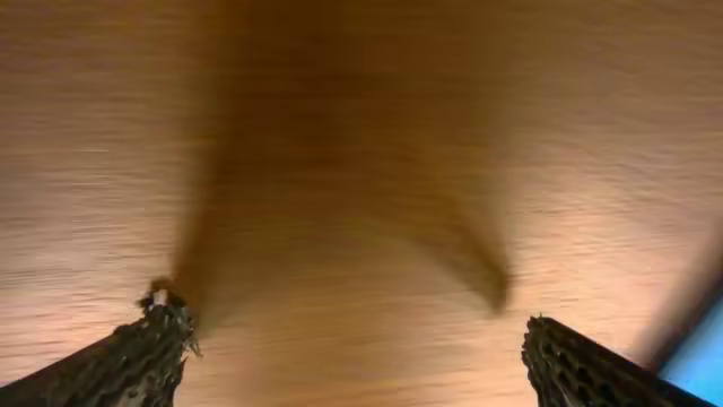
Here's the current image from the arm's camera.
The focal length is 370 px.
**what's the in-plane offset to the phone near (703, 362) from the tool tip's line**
4.3 inches right and 1.0 inches down to line up with the phone near (703, 362).

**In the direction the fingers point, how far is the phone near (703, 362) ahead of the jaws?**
Roughly 0.5 inches ahead of the tips.

